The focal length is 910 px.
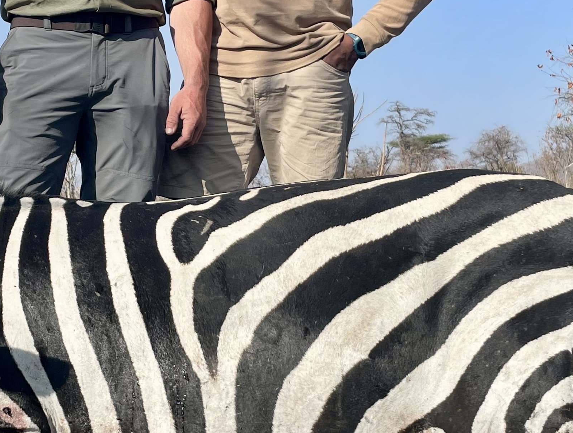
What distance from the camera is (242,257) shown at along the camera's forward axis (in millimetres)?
2977

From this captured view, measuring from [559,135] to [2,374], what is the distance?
26572 mm

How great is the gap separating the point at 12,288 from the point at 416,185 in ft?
4.57

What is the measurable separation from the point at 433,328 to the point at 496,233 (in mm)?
375

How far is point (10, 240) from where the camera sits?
2.98 metres

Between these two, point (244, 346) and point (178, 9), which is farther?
point (178, 9)

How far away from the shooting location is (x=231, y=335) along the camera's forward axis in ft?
9.45

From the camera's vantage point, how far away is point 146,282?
115 inches

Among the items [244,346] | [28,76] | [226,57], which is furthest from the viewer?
[226,57]

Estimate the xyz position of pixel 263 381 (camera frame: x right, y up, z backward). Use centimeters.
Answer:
(-8, -51, -286)

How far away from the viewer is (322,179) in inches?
154

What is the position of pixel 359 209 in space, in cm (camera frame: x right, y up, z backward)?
(24, 3, -309)

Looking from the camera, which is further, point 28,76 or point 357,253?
point 28,76

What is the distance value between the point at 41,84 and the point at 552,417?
242 cm

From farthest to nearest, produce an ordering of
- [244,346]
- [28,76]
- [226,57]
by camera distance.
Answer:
[226,57]
[28,76]
[244,346]

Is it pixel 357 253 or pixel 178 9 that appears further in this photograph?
pixel 178 9

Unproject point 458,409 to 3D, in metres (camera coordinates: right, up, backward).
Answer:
(0.52, -0.59, -2.93)

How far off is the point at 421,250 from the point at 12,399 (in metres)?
1.37

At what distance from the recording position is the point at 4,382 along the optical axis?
108 inches

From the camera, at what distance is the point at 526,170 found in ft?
91.1

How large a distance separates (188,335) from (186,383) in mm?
149

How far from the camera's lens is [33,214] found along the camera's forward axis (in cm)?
310

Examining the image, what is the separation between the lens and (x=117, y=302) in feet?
9.55
